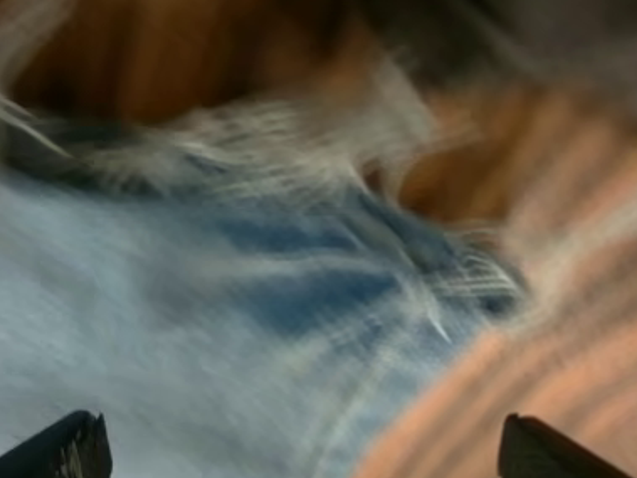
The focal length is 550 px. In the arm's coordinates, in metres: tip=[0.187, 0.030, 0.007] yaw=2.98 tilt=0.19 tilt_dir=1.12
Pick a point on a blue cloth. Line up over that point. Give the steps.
Blue cloth: pixel (244, 323)
Where the gripper would land: (309, 357)
Error right in the picture ≈ -0.013 m
Error up in the picture ≈ 0.009 m
Picture right, in the arm's axes = (cos(yaw), sin(yaw)) = (cos(2.98), sin(2.98)) = (-0.987, 0.161)
Picture up, in the arm's axes = (-sin(yaw), cos(yaw)) = (-0.161, -0.987)
Move = error right · picture right + error up · picture up = -0.013 · (-0.987, 0.161) + 0.009 · (-0.161, -0.987) = (0.011, -0.011) m
New position = tip + move = (0.187, 0.030) + (0.011, -0.011) = (0.198, 0.019) m
Distance to move = √(0.011² + (-0.011)²) = 0.016 m
Lined up before moving (within 0.02 m)? 0.016 < 0.02, so yes
